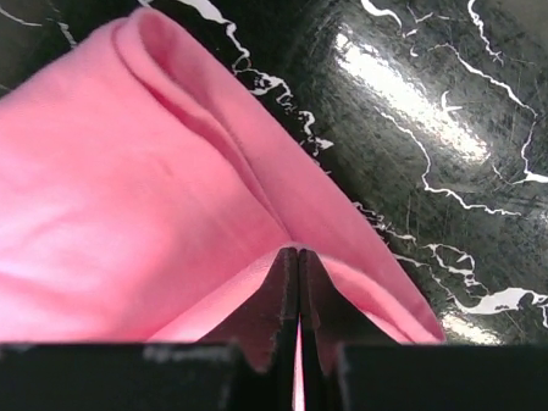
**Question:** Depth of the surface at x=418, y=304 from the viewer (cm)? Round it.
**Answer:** 21 cm

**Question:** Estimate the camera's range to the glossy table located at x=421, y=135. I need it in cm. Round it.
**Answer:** 18 cm

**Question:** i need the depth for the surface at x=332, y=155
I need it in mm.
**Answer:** 183 mm

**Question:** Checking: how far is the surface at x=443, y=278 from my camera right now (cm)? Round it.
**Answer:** 21 cm

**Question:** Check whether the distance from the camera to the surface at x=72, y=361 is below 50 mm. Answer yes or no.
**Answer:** yes

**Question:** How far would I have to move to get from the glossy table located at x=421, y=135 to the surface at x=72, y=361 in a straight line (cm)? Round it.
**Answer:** 16 cm

